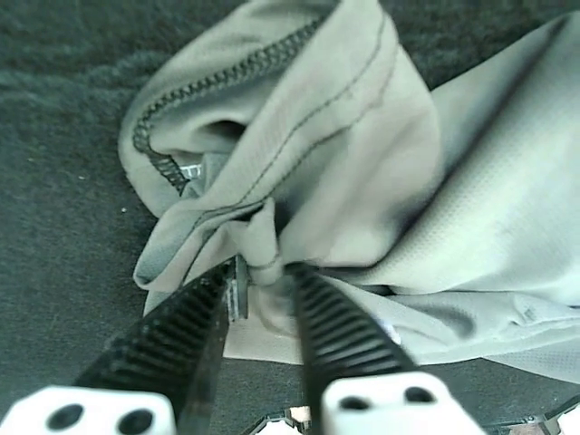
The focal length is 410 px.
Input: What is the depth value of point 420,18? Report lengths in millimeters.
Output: 123
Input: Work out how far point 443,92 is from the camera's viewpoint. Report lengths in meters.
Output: 0.137
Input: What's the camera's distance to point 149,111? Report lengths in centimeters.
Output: 12.4
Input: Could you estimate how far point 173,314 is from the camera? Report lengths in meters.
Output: 0.102
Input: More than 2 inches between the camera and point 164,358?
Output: Yes
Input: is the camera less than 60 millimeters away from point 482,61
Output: No
